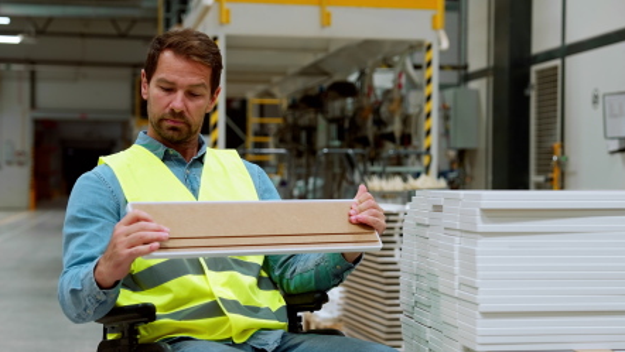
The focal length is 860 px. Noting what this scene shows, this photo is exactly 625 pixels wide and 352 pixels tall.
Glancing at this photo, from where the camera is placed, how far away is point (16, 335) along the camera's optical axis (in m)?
6.42

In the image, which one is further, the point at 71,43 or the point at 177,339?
the point at 71,43

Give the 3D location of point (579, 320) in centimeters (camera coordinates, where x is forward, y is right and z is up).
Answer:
(224, 70, -38)

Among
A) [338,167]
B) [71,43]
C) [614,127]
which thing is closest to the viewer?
[614,127]

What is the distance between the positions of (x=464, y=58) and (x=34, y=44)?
576 inches

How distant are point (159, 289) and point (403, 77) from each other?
737cm

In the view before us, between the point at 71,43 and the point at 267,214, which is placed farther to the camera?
the point at 71,43

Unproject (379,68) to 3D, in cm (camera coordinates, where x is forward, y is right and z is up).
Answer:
(1010, 79, 126)

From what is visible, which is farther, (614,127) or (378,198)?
(614,127)

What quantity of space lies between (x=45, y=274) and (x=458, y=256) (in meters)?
8.45

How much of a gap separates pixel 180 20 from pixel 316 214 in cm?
988

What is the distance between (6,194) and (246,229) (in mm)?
23909

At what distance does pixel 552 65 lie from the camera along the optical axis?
1117cm

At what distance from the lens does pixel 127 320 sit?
2.20 meters

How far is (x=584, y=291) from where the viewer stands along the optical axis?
2233mm

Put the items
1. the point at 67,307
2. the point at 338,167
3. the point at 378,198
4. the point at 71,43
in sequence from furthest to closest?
the point at 71,43, the point at 338,167, the point at 378,198, the point at 67,307

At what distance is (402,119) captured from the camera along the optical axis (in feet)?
32.3

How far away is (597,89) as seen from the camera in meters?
10.0

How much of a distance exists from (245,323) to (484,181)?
36.4 feet

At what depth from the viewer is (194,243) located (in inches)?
80.7

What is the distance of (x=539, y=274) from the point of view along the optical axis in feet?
7.27

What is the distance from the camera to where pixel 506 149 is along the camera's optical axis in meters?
11.8

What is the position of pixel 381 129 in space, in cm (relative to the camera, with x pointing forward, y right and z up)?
(1027, 82, 56)
